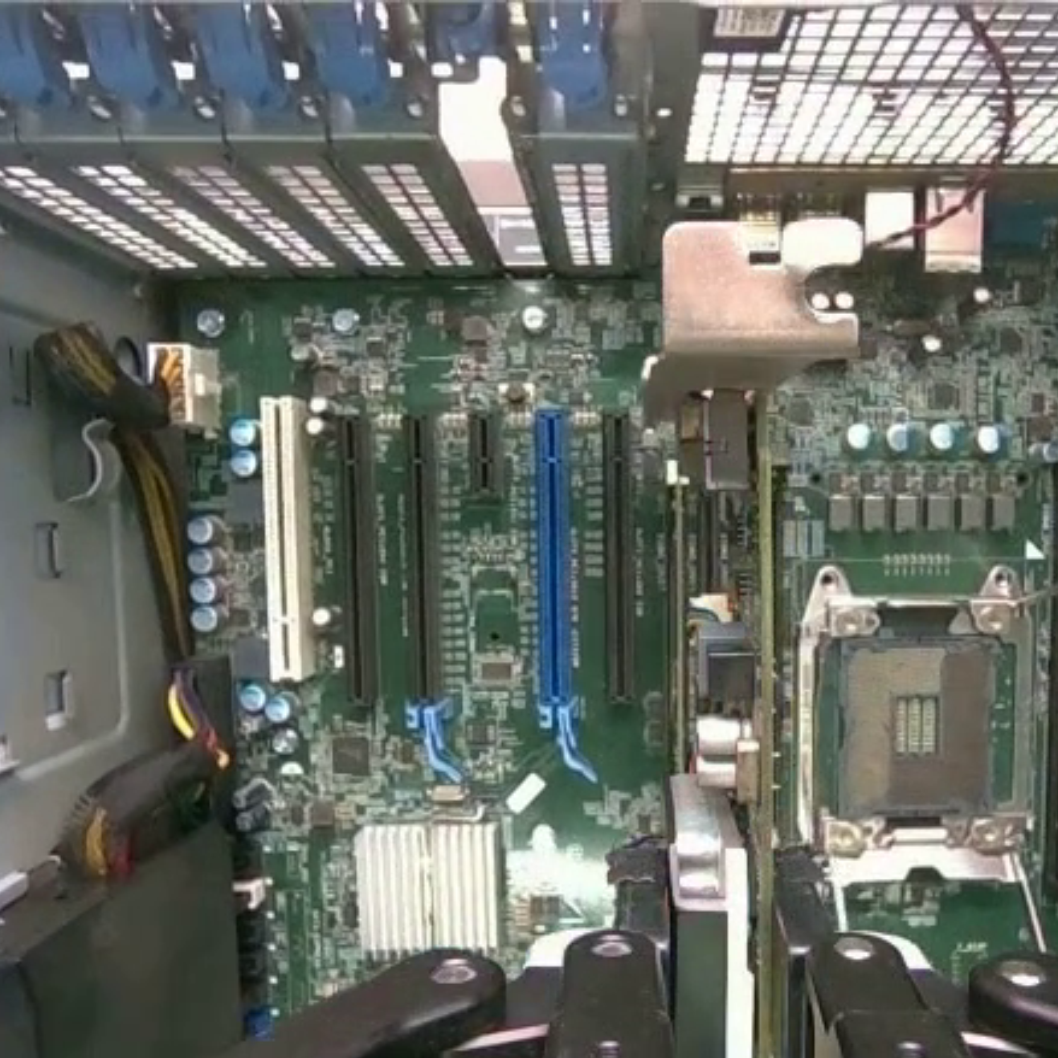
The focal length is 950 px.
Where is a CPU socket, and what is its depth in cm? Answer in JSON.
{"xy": [912, 714], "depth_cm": 30.7}
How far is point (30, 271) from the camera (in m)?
0.231
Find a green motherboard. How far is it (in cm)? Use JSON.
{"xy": [468, 627], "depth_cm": 30.2}
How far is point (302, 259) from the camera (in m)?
0.271
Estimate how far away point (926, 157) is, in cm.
25.3
